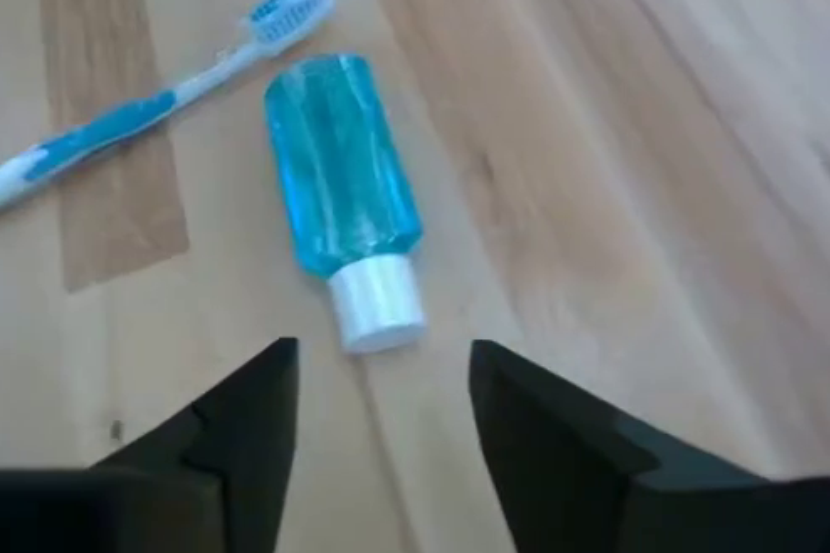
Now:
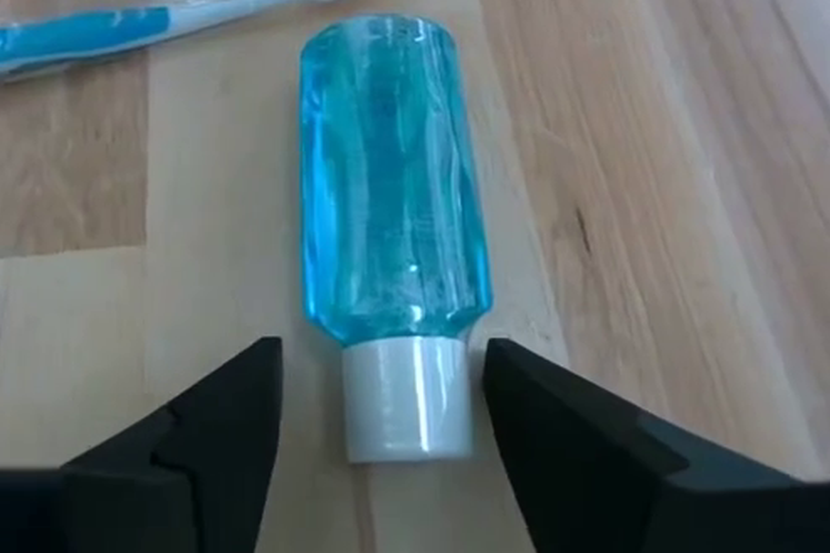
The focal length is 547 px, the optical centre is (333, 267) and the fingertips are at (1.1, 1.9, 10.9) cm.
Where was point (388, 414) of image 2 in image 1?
[361, 311]
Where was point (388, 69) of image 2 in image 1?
[323, 93]
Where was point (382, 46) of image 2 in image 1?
[316, 79]
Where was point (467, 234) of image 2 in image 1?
[399, 187]
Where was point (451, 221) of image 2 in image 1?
[386, 182]
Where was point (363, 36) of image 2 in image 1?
[301, 76]
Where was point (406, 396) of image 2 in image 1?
[370, 295]
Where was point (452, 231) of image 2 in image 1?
[388, 188]
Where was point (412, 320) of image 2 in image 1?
[367, 249]
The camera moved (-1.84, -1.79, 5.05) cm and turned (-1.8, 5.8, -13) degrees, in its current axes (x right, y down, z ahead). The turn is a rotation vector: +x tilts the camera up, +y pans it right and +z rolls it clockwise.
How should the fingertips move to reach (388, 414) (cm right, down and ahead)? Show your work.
Match in image 1: (361, 311)
Lens distortion: small
With the camera's turn undone = (361, 311) rotated by (1.8, -5.8, 13) degrees = (297, 293)
Disparity in y = 293 − 414 = -121 px
Pixels from centre = 293 − 267 = 26 px
Depth = (focal length × move down − pixels from centre × move ahead) ÷ disparity = (547 × (-1.79) − 26 × 5.05) ÷ (-121) = (-979.13 − 131.3) ÷ (-121) = -1110.43 ÷ (-121) = 9.2 cm
Right of the camera = (x − centre x) × depth ÷ focal length = (388 − 333) × 9.2 ÷ 547 = 0.9 cm
Down from the camera = (y − centre y) × depth ÷ focal length = (414 − 267) × 9.2 ÷ 547 = 2.5 cm
From the fingertips = (right, down, depth) − fingertips = (0.9, 2.5, 9.2) − (1.1, 1.9, 10.9) = (-0.2, 0.6, -1.7) cm
If I closed now, would that point be between the fingertips? yes
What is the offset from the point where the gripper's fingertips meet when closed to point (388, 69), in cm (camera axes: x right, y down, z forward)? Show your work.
Match in image 1: (323, 93)
Lens distortion: small
With the camera's turn undone = (323, 93) rotated by (1.8, -5.8, 13) degrees = (309, 69)
Disparity in x = 309 − 388 = -79 px
Pixels from centre = 309 − 333 = -24 px
Depth = (focal length × move right − pixels from centre × move ahead) ÷ disparity = (547 × (-1.84) − (-24) × 5.05) ÷ (-79) = (-1006.48 − (-121.2)) ÷ (-79) = -885.28 ÷ (-79) = 11.2 cm
Right of the camera = (x − centre x) × depth ÷ focal length = (388 − 333) × 11.2 ÷ 547 = 1.1 cm
Down from the camera = (y − centre y) × depth ÷ focal length = (69 − 267) × 11.2 ÷ 547 = -4.1 cm
From the fingertips = (right, down, depth) − fingertips = (1.1, -4.1, 11.2) − (1.1, 1.9, 10.9) = (0.0, -6.0, 0.3) cm
If I closed now, would that point be between the fingertips? no
